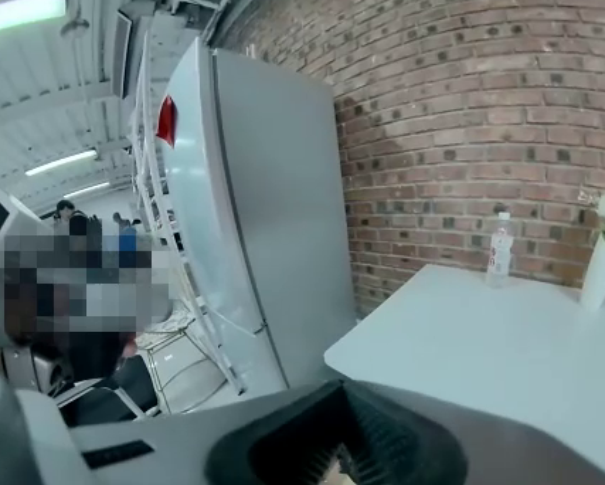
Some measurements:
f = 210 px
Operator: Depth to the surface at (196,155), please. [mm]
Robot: 548 mm.
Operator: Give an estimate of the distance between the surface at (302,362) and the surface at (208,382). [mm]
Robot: 894 mm.
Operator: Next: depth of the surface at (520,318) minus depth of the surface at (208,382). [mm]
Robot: -902 mm.
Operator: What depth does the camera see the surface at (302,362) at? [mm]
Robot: 764 mm.
